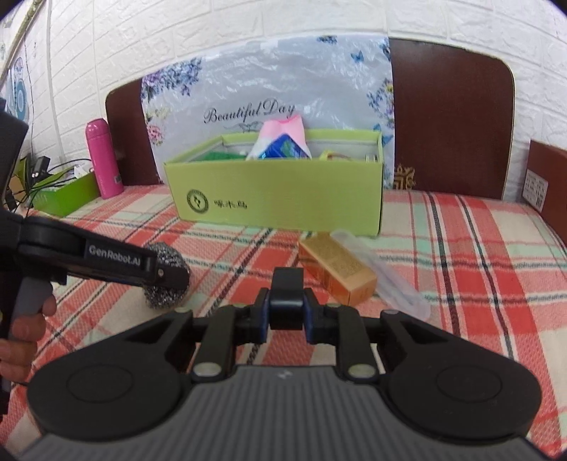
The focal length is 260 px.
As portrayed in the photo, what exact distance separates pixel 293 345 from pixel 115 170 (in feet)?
1.960

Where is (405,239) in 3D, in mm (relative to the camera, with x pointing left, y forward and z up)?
(-138, 276, -11)

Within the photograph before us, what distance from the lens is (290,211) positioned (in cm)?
30.1

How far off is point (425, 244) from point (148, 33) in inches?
25.43

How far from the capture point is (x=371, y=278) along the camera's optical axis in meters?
0.204

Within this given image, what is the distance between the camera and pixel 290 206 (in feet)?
0.974

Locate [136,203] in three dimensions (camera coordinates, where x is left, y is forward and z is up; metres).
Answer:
(0.285, 0.453, 0.050)

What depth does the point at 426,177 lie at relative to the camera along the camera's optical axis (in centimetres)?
37.5

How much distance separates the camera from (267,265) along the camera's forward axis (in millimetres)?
265

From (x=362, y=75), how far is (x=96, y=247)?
389mm

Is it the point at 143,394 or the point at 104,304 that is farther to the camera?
the point at 104,304

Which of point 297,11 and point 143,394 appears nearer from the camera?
point 143,394

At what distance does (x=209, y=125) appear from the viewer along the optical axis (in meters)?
0.447

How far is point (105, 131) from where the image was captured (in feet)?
1.604

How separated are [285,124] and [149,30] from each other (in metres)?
0.397

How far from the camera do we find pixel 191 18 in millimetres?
364

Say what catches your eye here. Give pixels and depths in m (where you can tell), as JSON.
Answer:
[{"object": "gold box", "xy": [337, 270], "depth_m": 0.216}, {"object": "scourer", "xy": [165, 297]}]
